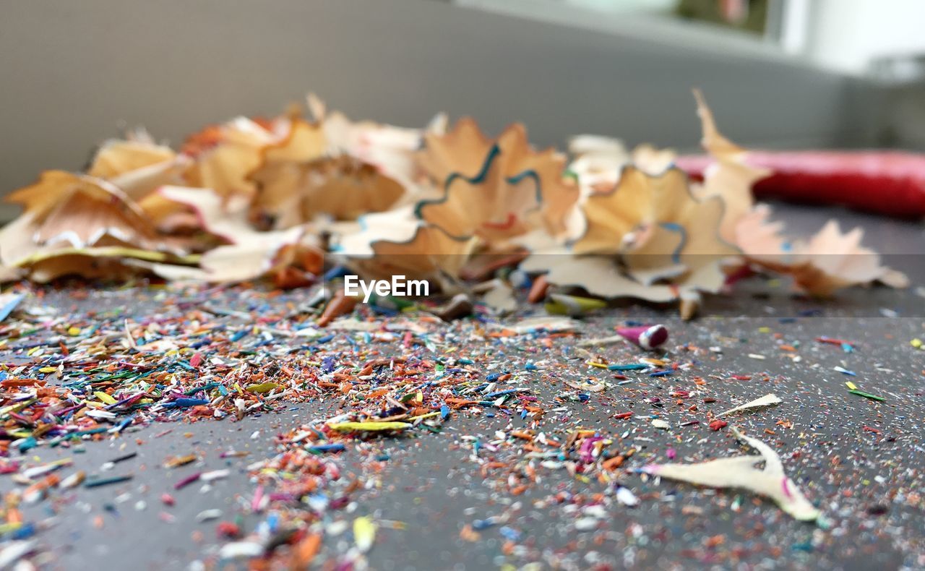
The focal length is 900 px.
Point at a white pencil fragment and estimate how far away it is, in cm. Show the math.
Pixel: (743, 478)
Edge pixels: (644, 466), (818, 511)
Apparent span = √((818 − 644)² + (511 − 466)²) = 180 px
Physical span ≈ 1.2 cm
Distance from the camera = focal length × physical span / apparent span = 900 × 1.2 / 180 = 6.0 cm
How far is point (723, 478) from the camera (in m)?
0.06
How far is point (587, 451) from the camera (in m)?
0.06
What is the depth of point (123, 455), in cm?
6.2
